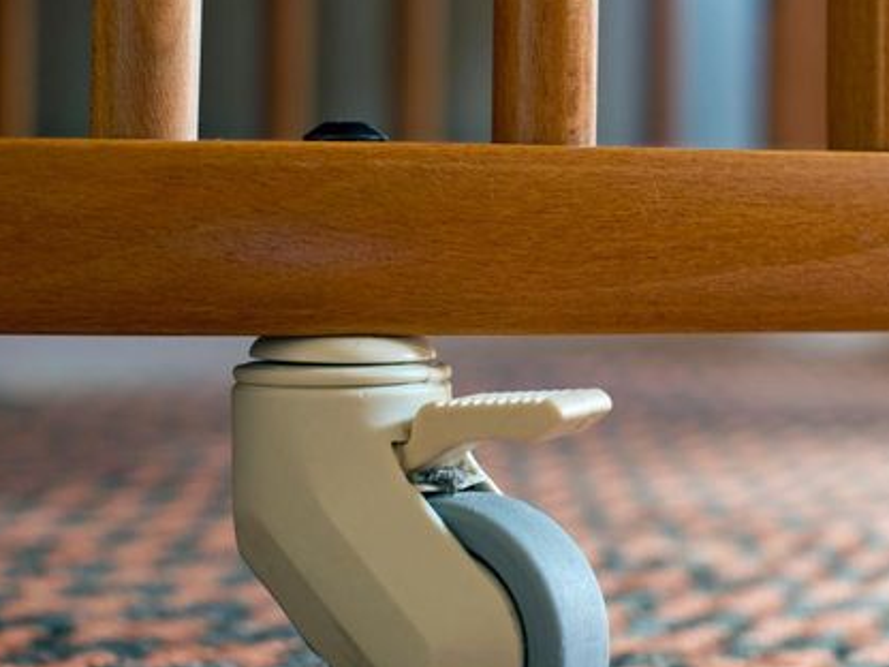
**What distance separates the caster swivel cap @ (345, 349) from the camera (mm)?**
~489 mm.

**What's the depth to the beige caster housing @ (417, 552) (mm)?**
~472 mm.

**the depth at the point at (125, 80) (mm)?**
~495 mm.

